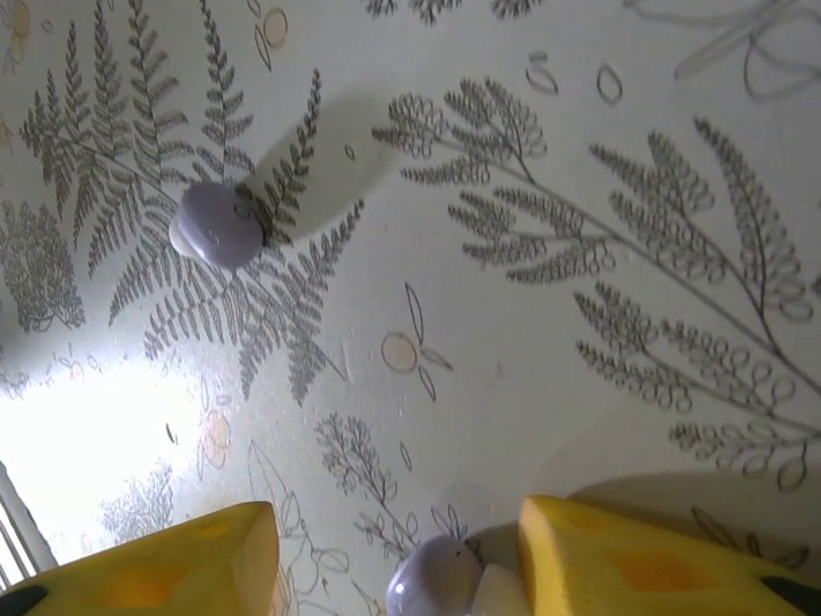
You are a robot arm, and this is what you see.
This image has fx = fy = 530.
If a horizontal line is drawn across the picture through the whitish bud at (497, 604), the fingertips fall above it.
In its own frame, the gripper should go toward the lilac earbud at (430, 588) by 0.6 centimetres right and 1.2 centimetres down.
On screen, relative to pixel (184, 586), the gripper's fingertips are higher.
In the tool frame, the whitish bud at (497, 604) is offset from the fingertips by 1.8 centimetres right, 1.4 centimetres down and 0.6 centimetres back.
